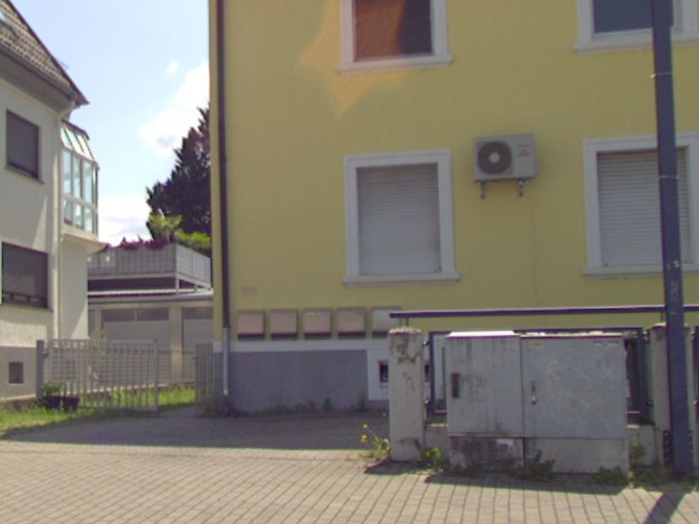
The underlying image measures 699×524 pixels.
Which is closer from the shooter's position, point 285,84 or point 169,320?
point 285,84

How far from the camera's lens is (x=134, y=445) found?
428 inches

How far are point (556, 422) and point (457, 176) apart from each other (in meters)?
6.65

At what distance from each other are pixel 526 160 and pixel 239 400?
508 centimetres

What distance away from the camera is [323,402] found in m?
15.0

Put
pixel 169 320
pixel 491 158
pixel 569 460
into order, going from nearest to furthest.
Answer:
pixel 569 460 → pixel 491 158 → pixel 169 320

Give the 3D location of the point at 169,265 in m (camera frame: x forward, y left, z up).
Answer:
(39.15, 6.82, -0.11)

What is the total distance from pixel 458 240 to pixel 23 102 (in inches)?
492

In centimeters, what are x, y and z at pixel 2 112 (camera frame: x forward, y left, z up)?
(2208, 760, 325)

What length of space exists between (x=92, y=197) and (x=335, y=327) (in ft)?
46.7

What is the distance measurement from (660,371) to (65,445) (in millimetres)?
5757

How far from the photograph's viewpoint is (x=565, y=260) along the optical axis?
15.0 m

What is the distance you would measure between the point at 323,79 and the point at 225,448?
6679 millimetres

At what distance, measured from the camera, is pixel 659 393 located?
9294 millimetres

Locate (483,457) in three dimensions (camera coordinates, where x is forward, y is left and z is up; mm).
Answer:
(9016, -1060, -1583)

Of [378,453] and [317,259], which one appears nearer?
[378,453]

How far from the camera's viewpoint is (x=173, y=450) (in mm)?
10327

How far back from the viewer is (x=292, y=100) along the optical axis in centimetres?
1550

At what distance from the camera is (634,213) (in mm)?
15139

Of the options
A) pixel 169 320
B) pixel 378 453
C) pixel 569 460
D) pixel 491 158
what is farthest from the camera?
pixel 169 320

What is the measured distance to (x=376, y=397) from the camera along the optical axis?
49.1ft

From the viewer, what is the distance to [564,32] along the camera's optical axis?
15.3 meters

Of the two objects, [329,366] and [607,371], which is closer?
[607,371]
